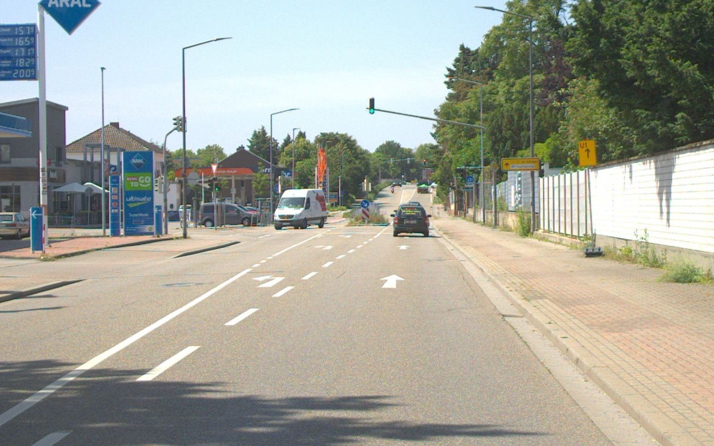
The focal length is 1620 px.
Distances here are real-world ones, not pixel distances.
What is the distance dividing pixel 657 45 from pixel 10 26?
30.5 m

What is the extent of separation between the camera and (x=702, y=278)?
85.8 feet

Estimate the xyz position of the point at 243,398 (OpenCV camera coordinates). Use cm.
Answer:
(-87, 134, 1240)

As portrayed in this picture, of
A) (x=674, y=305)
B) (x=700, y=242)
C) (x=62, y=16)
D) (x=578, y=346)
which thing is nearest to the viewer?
(x=578, y=346)

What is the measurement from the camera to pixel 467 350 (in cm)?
1677

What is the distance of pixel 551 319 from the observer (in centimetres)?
2024

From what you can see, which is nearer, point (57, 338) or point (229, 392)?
point (229, 392)

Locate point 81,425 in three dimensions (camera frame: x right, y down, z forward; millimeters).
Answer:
(-1852, 1350, 10916)

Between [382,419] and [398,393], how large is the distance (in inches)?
64.4

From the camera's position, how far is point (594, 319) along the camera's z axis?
65.2 ft

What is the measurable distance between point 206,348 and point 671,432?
23.8 feet

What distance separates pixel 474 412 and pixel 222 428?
6.47ft

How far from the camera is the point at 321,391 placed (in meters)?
12.9

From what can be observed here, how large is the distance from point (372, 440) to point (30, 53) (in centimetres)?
4554

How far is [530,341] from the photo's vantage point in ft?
59.2

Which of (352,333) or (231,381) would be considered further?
(352,333)

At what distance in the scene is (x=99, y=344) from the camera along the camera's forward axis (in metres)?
17.5

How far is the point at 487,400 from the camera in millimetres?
12355

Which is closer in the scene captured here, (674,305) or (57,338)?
(57,338)

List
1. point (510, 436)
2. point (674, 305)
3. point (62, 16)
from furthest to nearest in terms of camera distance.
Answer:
1. point (62, 16)
2. point (674, 305)
3. point (510, 436)

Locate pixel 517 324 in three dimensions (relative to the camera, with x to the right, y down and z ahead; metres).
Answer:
(2.02, 1.28, 20.42)

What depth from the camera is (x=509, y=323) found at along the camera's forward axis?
2062 cm

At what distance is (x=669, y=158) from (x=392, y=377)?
19.1m
